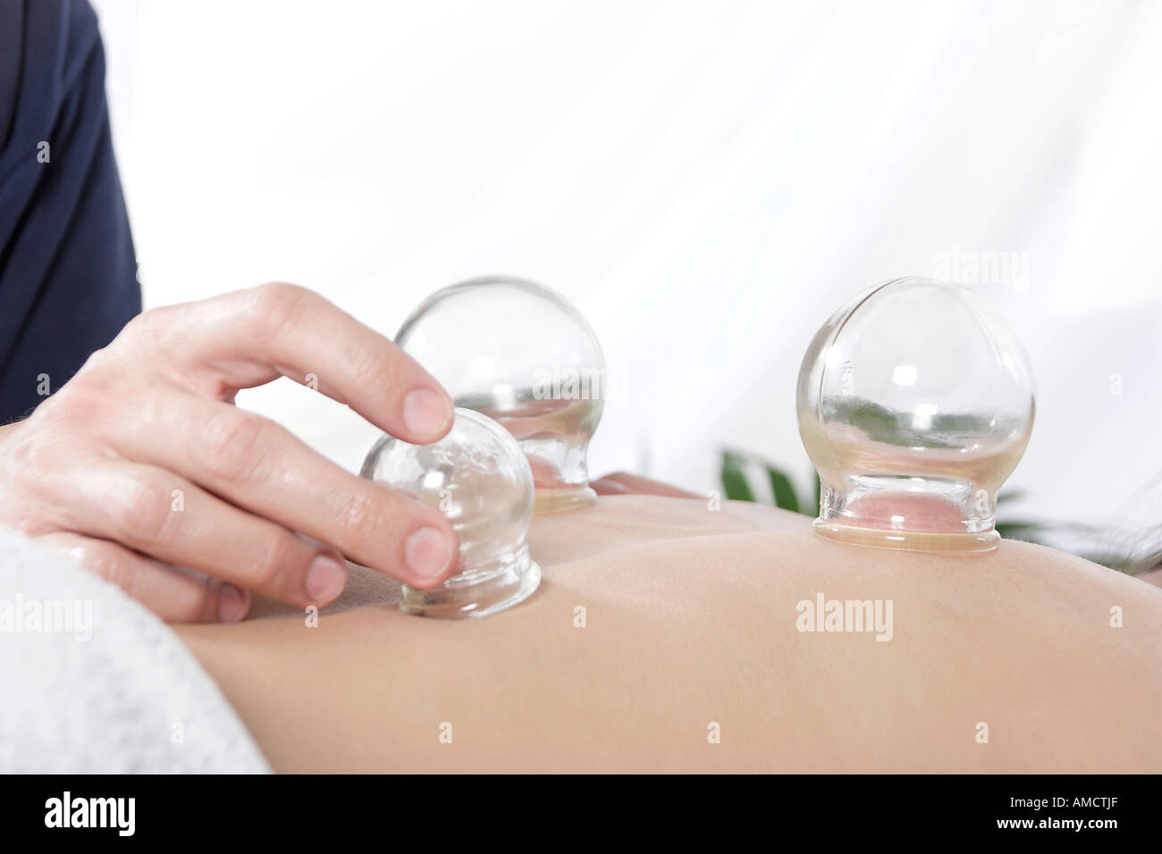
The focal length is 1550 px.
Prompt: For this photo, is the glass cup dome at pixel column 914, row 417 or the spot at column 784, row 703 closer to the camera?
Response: spot at column 784, row 703

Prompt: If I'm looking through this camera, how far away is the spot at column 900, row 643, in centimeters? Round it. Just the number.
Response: 37

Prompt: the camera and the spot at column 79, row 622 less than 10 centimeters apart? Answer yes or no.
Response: no

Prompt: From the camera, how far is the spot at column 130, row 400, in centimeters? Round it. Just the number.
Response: 39

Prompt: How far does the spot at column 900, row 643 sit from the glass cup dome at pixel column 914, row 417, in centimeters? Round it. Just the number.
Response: 9

